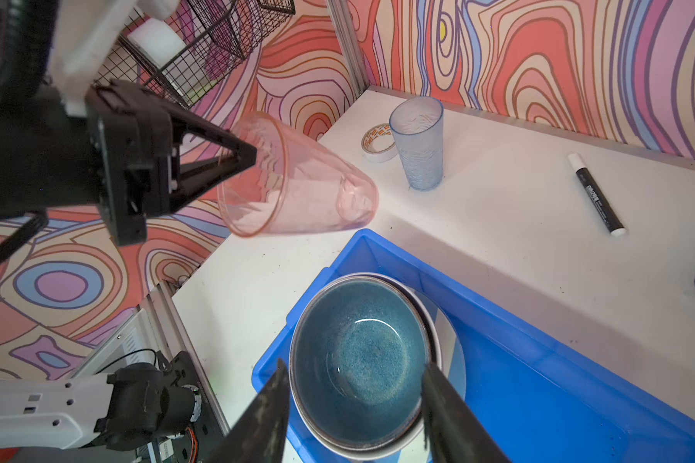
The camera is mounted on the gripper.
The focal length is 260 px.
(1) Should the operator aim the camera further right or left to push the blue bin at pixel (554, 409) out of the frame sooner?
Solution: left
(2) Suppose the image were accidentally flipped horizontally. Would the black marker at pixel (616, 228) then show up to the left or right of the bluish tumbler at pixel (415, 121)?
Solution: left
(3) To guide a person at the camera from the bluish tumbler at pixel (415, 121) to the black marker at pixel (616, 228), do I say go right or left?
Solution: right
